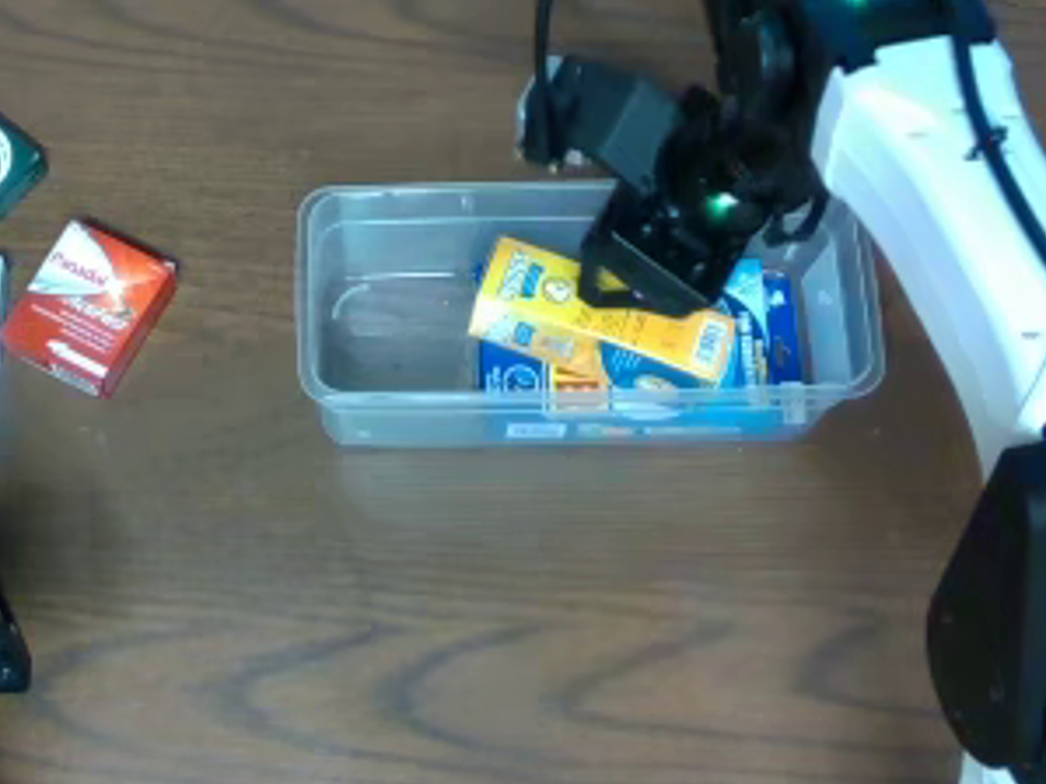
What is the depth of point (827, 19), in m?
0.600
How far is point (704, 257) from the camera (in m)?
0.767
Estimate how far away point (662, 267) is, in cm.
75.8
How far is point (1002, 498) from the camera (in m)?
0.485
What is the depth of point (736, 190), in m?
0.721
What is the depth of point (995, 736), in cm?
52.3
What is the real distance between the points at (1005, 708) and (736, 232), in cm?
30.5
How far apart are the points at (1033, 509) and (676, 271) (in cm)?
31.0
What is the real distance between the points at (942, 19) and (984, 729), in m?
0.261
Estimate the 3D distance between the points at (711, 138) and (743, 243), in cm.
7.5
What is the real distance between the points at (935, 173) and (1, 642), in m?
0.430
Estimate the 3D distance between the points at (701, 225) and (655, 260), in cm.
2.6
